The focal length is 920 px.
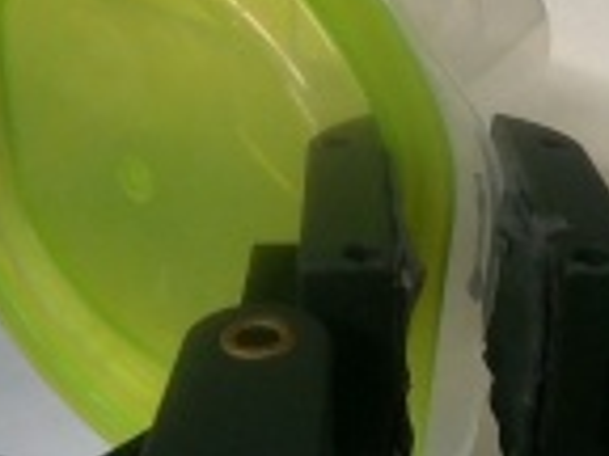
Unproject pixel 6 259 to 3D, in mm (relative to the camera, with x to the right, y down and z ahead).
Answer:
(-52, 5, 165)

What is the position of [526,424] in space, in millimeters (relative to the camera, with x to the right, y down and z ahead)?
(20, 17, 81)

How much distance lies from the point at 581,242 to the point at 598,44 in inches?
6.42

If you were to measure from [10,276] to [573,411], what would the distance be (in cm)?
11.5

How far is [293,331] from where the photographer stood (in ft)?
0.233

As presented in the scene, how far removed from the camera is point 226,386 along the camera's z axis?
0.216 feet

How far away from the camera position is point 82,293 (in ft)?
0.528

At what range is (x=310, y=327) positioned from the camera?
0.071m

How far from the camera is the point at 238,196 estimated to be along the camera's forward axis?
124 mm

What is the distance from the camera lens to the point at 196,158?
0.418 feet

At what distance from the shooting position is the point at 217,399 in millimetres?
64

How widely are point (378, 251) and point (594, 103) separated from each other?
0.157m

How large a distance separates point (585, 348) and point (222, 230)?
6.6 centimetres

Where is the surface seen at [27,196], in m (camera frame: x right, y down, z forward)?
(-0.047, -0.006, 0.159)

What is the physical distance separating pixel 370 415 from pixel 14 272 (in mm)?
105

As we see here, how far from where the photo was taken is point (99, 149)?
5.55 inches

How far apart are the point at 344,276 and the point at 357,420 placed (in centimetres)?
1.2

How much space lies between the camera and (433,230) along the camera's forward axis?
0.324 feet
